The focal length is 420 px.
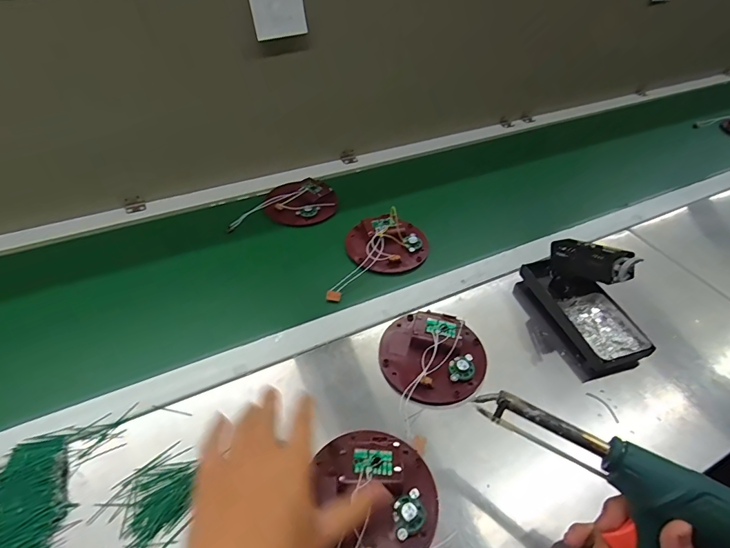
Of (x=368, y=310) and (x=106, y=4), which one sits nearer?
(x=368, y=310)

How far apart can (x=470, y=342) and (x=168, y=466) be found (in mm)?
346

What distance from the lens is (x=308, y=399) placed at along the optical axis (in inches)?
15.16

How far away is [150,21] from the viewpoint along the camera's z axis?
1.08m

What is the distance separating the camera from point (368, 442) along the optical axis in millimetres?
396

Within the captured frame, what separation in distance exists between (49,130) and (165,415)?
1.09 meters

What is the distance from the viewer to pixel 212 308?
1.12 metres

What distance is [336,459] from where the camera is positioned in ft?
1.32

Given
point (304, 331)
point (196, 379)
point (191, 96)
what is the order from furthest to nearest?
point (191, 96)
point (304, 331)
point (196, 379)

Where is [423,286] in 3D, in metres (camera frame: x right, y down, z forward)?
(0.080, 0.017, 0.573)

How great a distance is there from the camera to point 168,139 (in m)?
1.27

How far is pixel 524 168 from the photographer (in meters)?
1.49

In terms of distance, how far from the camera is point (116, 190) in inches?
49.43

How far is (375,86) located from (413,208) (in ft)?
2.88

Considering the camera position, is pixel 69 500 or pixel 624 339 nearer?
pixel 69 500

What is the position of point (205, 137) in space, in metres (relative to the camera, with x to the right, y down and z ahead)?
(-0.483, -0.414, 1.275)

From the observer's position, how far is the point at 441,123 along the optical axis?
1.09 meters

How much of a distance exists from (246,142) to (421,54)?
57.9 cm

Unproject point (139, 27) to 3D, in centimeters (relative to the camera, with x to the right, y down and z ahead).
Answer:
(-58.2, -63.5, 108.4)

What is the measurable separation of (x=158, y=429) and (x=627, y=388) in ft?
1.65

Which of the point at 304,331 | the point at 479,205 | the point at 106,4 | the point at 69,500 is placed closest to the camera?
the point at 69,500

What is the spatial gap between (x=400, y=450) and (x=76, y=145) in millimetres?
1259

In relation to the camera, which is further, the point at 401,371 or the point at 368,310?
the point at 368,310
